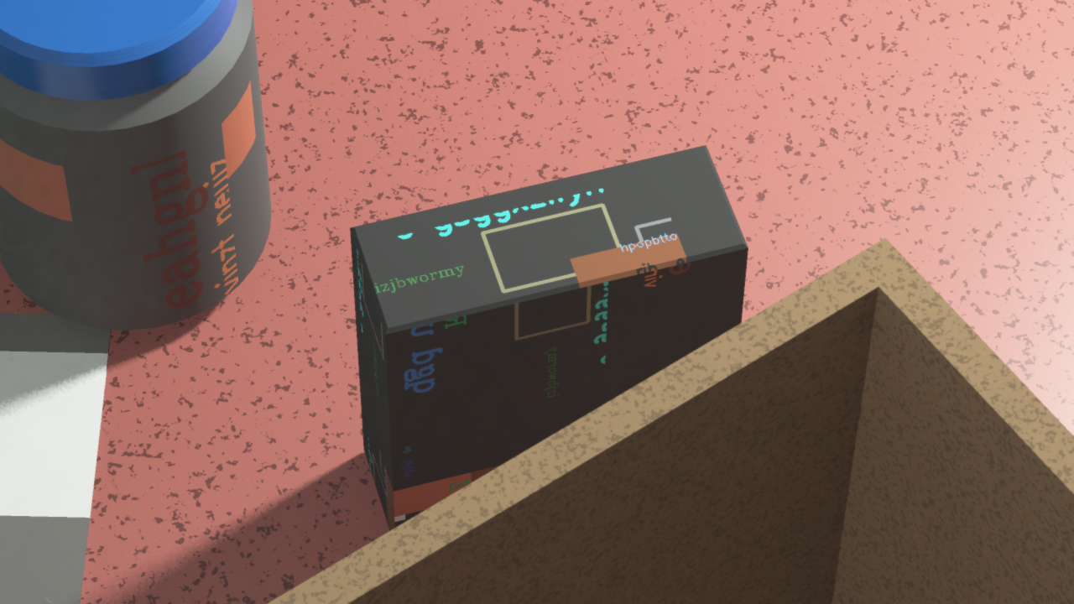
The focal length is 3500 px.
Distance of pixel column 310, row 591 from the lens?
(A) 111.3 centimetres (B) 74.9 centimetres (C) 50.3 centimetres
C
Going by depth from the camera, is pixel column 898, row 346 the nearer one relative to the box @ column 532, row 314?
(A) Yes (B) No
A
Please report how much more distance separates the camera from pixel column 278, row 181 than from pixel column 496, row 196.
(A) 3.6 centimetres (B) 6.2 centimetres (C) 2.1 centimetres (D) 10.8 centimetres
D
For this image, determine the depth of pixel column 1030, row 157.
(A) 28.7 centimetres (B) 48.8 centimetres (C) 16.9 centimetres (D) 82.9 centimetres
D
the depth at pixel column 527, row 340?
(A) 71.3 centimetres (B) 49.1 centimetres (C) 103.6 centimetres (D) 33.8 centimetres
A
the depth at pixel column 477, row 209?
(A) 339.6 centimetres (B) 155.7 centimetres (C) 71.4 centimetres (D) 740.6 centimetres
C
